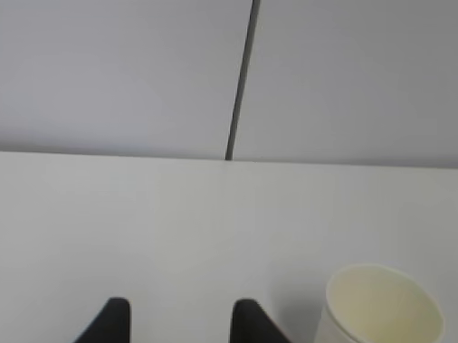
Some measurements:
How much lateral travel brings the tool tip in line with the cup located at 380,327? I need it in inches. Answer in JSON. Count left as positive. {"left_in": -5.5}
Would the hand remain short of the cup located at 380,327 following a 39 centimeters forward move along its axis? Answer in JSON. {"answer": false}
